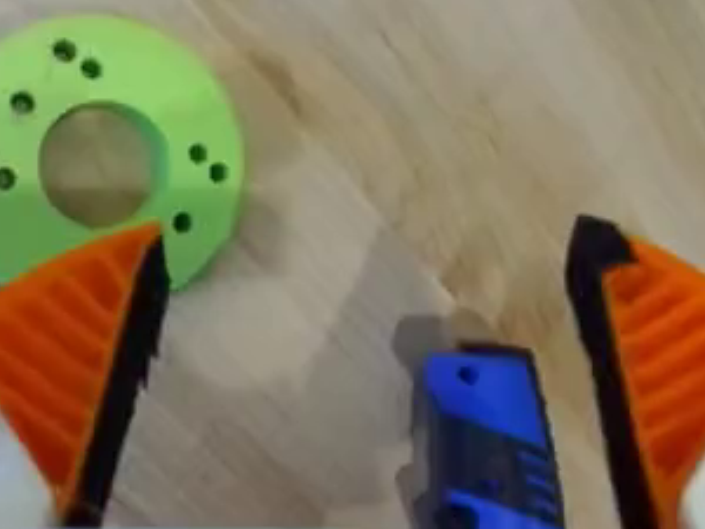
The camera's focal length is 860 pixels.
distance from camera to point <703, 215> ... 40cm
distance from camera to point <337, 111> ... 31cm
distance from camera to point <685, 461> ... 15cm
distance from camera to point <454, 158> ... 33cm
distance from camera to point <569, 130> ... 36cm
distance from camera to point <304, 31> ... 30cm
